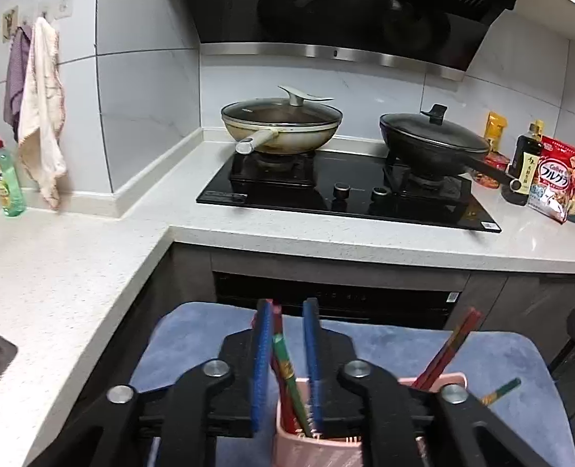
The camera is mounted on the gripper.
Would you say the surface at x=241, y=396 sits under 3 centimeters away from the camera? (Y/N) N
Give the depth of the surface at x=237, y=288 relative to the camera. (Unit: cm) Approx. 72.5 centimeters
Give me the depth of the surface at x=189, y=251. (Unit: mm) Approx. 670 millimeters
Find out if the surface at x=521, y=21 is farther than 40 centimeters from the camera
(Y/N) Y
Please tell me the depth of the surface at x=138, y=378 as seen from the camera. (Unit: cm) Approx. 38.6 centimeters
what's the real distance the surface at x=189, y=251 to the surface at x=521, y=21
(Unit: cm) Approx. 137.0 centimeters
